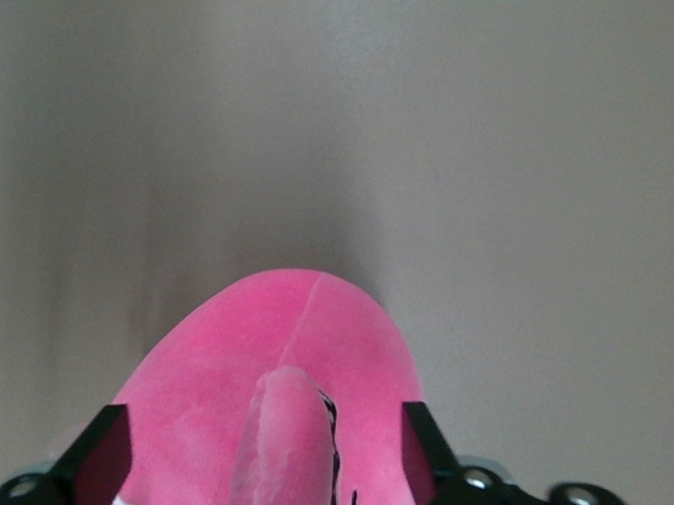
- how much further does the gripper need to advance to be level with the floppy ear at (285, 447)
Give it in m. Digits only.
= 0.011
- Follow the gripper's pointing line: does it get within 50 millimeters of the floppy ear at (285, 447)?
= yes
